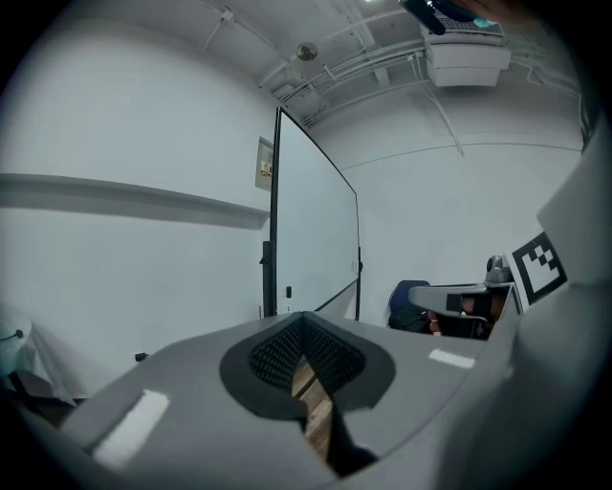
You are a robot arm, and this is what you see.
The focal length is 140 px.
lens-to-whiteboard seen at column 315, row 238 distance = 662 millimeters
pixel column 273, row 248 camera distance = 434 millimeters
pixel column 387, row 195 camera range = 1394 millimeters
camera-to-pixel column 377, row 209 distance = 1463 millimeters
